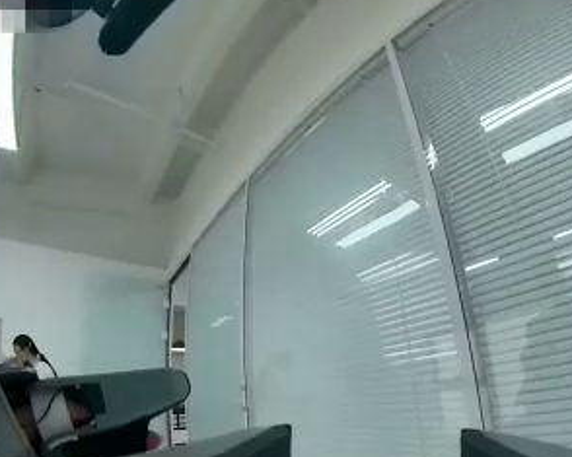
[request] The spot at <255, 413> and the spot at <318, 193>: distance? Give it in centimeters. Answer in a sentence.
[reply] The distance from the spot at <255, 413> to the spot at <318, 193> is 99.8cm.
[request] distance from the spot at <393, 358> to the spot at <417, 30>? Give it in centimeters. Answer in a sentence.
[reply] Between the spot at <393, 358> and the spot at <417, 30>, the distance is 120.8cm.
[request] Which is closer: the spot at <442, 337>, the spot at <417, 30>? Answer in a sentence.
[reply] Of the spot at <442, 337> and the spot at <417, 30>, the camera is closer to the spot at <442, 337>.
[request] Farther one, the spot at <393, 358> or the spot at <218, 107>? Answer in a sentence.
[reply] Measured from the camera, the farther of the spot at <393, 358> and the spot at <218, 107> is the spot at <218, 107>.
